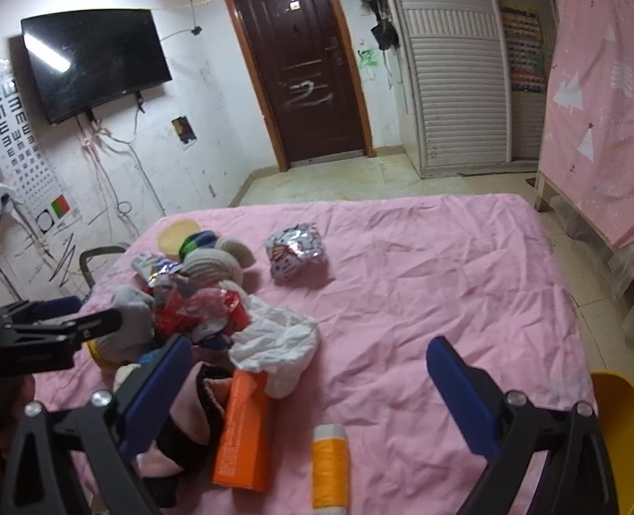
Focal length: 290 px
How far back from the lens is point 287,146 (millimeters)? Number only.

2538

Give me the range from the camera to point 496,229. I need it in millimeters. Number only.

234

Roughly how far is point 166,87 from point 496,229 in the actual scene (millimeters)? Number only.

1935

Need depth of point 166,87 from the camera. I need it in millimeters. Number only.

1392

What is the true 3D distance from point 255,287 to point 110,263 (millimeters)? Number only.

1062

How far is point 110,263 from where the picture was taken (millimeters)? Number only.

963

